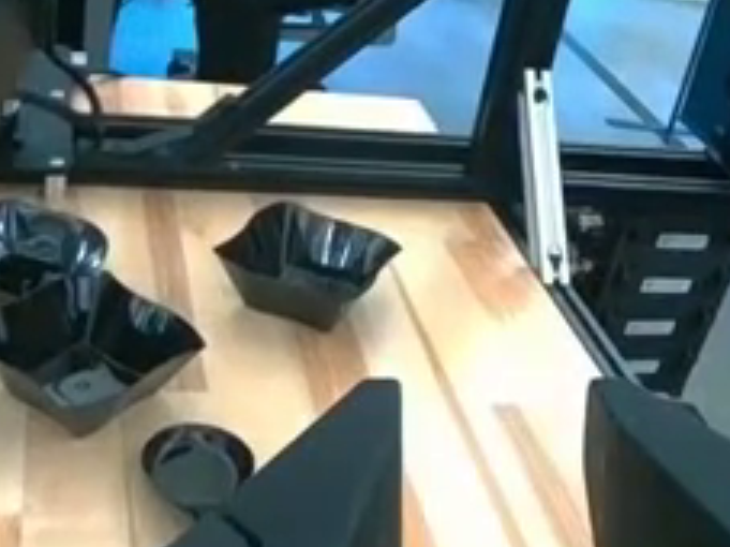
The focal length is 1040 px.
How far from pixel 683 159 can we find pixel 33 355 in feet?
1.856

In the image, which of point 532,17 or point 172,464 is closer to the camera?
point 172,464

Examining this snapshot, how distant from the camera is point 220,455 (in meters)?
0.485

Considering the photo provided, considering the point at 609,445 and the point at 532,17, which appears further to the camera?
the point at 532,17

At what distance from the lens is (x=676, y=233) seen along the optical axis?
32.56 inches

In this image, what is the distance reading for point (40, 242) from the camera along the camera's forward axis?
581mm

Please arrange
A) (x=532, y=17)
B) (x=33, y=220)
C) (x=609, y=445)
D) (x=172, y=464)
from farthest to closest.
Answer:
(x=532, y=17)
(x=33, y=220)
(x=172, y=464)
(x=609, y=445)

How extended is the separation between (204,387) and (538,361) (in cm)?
19.8

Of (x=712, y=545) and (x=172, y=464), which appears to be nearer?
(x=712, y=545)

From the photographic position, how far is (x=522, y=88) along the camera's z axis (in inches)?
28.73

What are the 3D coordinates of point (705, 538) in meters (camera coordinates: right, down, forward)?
(0.025, 0.019, 0.074)

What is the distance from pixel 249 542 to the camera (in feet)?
0.230

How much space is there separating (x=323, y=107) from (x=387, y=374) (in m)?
0.346

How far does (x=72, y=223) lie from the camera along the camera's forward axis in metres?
0.597

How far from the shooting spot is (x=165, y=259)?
0.639 meters

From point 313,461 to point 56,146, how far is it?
63.6 centimetres

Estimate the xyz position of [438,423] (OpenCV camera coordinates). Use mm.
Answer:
(39, 78, 548)

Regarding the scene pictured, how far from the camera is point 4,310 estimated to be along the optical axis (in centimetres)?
51.4

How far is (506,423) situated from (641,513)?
0.477 metres

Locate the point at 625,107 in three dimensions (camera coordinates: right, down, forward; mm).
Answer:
(844, -538, 3342)

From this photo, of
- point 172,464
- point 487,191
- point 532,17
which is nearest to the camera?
point 172,464

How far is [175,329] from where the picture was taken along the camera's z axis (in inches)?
20.69

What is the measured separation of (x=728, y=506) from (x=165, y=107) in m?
0.779
